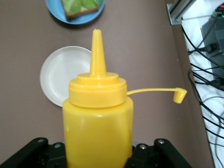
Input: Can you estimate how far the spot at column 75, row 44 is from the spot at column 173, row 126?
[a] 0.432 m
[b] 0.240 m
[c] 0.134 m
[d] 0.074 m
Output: [a]
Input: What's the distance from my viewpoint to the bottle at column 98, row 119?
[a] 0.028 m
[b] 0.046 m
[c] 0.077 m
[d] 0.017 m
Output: [c]
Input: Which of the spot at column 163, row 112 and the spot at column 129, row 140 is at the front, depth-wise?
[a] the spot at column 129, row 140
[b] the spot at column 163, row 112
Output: [a]
